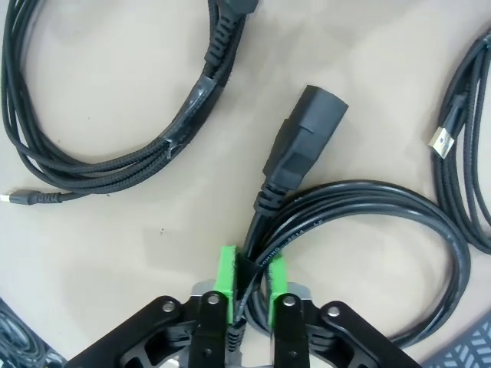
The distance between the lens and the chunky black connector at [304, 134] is 0.105m.
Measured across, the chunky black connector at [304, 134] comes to 0.019m.
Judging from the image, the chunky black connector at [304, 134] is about 0.044m long.
